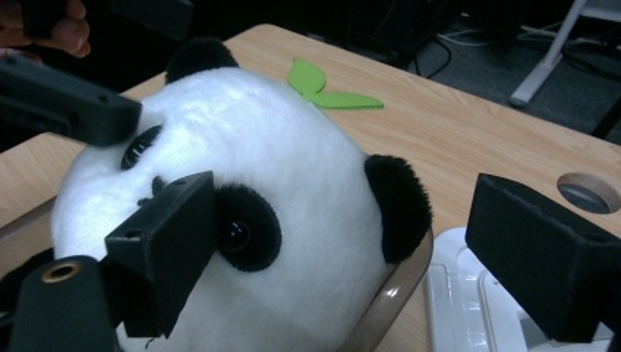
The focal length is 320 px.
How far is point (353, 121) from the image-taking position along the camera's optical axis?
38.7cm

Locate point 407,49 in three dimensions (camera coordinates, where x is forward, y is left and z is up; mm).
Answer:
(1622, -500, 646)

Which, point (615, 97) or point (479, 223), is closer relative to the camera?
point (479, 223)

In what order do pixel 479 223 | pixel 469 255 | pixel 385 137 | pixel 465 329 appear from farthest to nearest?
pixel 385 137
pixel 469 255
pixel 465 329
pixel 479 223

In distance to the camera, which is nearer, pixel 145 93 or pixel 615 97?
pixel 145 93

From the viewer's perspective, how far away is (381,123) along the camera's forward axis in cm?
38.1

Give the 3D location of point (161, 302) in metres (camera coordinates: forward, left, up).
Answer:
(0.064, 0.030, -0.026)

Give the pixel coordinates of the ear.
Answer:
(396, 206)

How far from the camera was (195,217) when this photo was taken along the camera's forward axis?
7.9cm

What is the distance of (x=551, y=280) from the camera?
0.065m

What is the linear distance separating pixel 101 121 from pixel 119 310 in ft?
0.235

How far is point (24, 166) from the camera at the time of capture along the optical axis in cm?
37.9

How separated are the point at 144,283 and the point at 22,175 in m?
0.433

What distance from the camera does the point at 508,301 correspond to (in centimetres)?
23.5

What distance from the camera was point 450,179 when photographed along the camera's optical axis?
12.44 inches

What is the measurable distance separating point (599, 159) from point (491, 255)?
0.341 meters

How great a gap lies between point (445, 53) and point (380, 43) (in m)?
0.417

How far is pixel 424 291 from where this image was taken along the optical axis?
24.6cm
